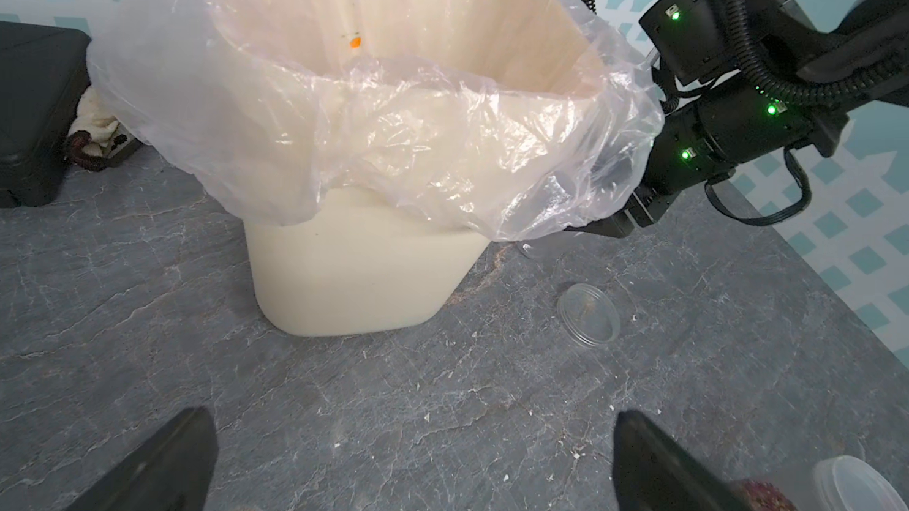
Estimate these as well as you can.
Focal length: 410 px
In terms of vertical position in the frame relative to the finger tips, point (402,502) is further down.
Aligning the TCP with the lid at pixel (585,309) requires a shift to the right.
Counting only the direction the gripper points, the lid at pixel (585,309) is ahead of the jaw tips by 11.4 inches.
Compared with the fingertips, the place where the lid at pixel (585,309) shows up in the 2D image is higher.
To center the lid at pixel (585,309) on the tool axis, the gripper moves 7.6 inches to the right and 8.5 inches down.
